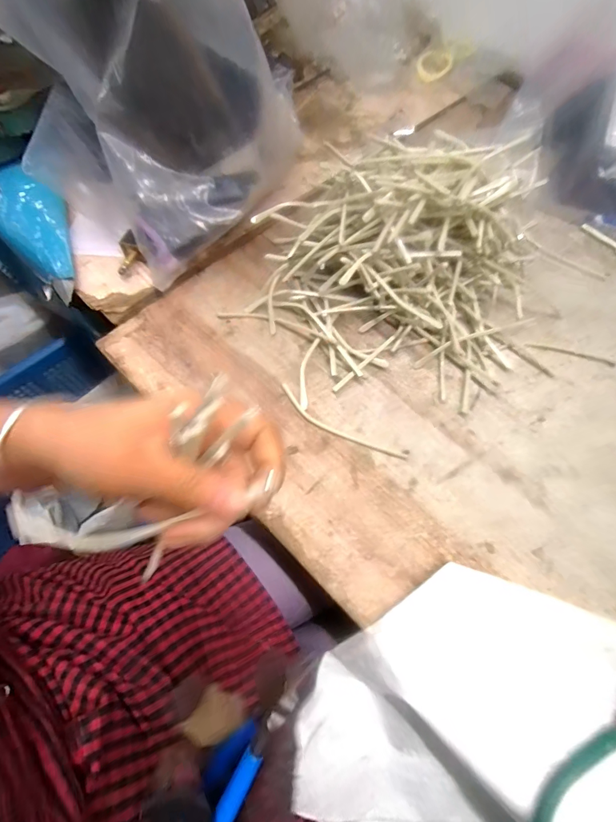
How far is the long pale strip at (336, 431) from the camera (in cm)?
36.5
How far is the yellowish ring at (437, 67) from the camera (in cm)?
63.9
